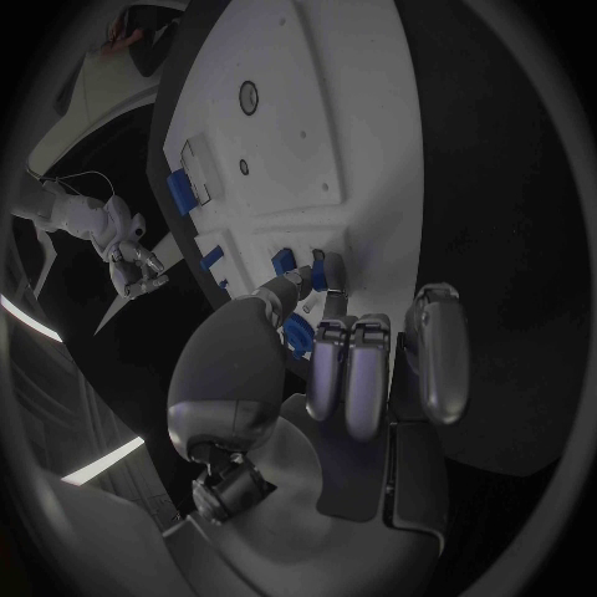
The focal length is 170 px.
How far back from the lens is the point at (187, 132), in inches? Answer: 6.5 inches
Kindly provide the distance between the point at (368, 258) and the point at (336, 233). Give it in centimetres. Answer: 3.0 centimetres
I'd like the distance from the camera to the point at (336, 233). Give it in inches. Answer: 4.8 inches
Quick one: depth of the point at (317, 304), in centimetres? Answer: 19.8 centimetres
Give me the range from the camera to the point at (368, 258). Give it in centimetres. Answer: 12.6 centimetres
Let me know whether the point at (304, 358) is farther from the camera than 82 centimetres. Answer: no
